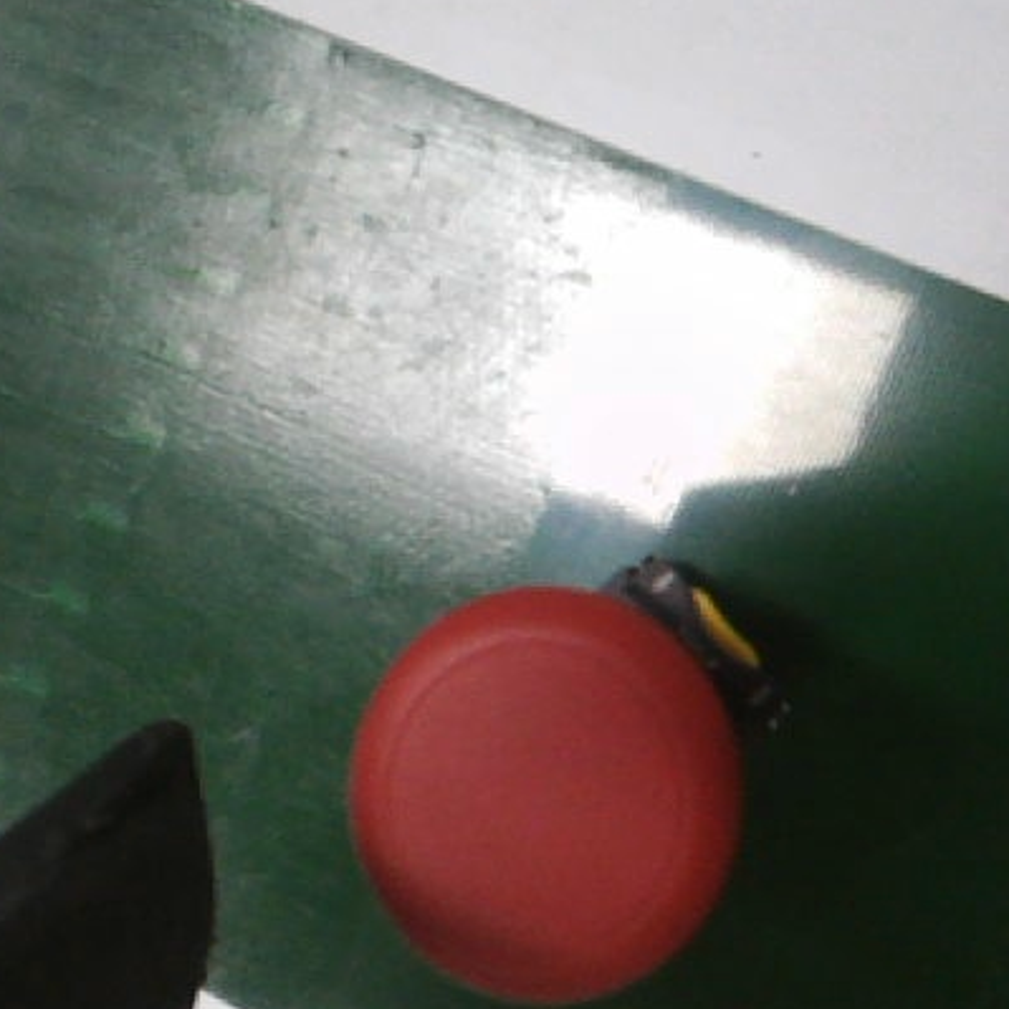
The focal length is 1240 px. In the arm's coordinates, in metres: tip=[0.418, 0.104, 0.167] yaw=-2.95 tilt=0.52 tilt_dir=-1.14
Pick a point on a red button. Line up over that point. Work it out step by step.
Red button: pixel (547, 780)
Going straight down, the gripper lands at: (635, 808)
Offset right in the picture ≈ -0.007 m
Offset up in the picture ≈ 0.003 m
Picture right, in the arm's axes = (cos(yaw), sin(yaw)) = (cos(-2.95), sin(-2.95)) = (-0.982, -0.190)
Picture up, in the arm's axes = (-sin(yaw), cos(yaw)) = (0.190, -0.982)
Move = offset right · picture right + offset up · picture up = -0.007 · (-0.982, -0.190) + 0.003 · (0.190, -0.982) = (0.007, -0.002) m
Target = tip + move = (0.418, 0.104) + (0.007, -0.002) = (0.425, 0.102) m
Length of the move = √(0.007² + (-0.002)²) = 0.007 m
Lined up before moving (within 0.02 m)? 0.007 < 0.02, so yes
